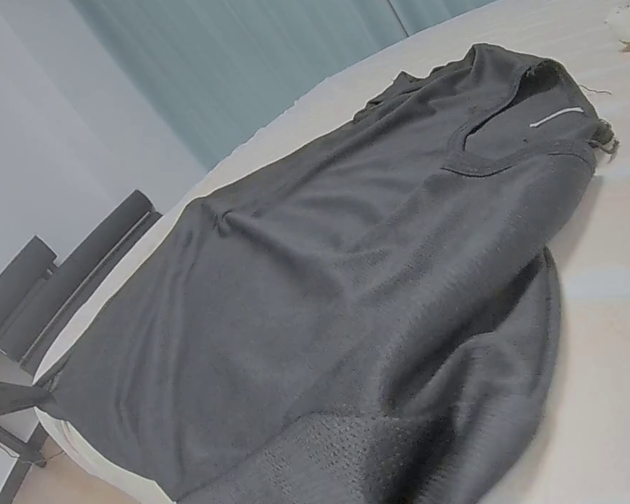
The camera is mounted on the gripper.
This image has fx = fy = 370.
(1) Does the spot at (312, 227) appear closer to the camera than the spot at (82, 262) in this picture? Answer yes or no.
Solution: yes
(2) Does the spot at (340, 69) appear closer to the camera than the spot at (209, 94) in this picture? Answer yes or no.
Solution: yes
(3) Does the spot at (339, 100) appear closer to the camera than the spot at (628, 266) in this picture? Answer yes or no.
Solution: no
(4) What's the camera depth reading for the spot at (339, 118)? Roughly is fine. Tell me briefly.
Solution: About 0.56 meters.
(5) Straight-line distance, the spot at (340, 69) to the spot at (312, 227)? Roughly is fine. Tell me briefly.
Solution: Just about 1.71 meters.
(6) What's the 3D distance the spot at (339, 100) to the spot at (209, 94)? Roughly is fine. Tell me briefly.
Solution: Around 1.77 meters.
